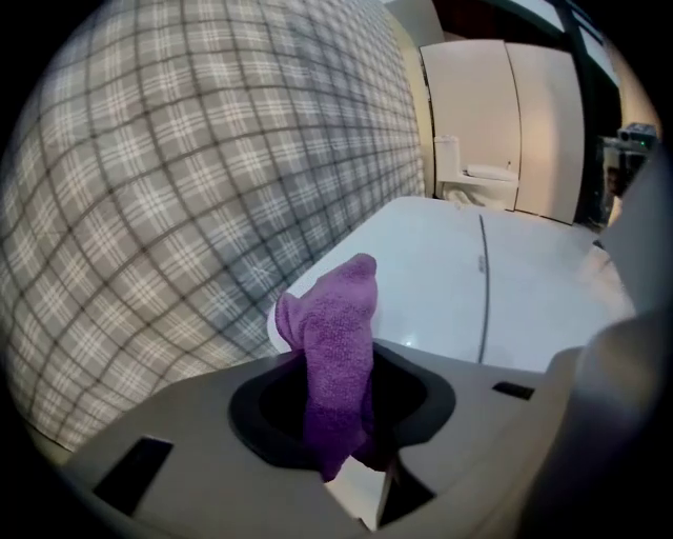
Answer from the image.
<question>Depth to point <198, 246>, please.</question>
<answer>Relative to the camera, point <198, 246> sits at a depth of 16.6 centimeters.</answer>
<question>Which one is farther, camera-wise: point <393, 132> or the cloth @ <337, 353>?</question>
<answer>Of the pair point <393, 132> and the cloth @ <337, 353>, the one farther out is point <393, 132>.</answer>
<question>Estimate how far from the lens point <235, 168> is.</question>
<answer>In this image, the depth of point <235, 168> is roughly 17.5 centimeters.</answer>
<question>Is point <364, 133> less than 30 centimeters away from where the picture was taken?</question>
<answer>No.</answer>
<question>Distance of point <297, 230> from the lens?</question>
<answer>Point <297, 230> appears at a camera distance of 28.7 centimeters.</answer>
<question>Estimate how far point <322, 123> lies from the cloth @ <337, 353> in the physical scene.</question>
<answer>The cloth @ <337, 353> and point <322, 123> are 38.7 centimeters apart.</answer>
